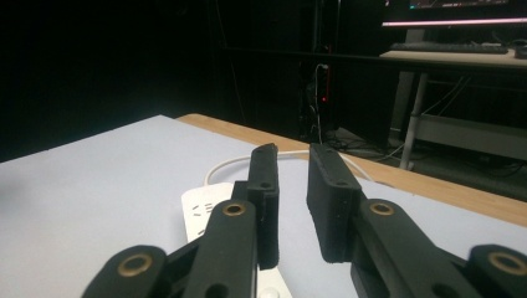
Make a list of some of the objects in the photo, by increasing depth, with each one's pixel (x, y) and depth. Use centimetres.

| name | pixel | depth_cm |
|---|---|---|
| white power strip | [198, 204] | 31.3 |
| white desk | [65, 211] | 34.8 |
| black keyboard | [412, 46] | 126.6 |
| white desk | [510, 142] | 135.7 |

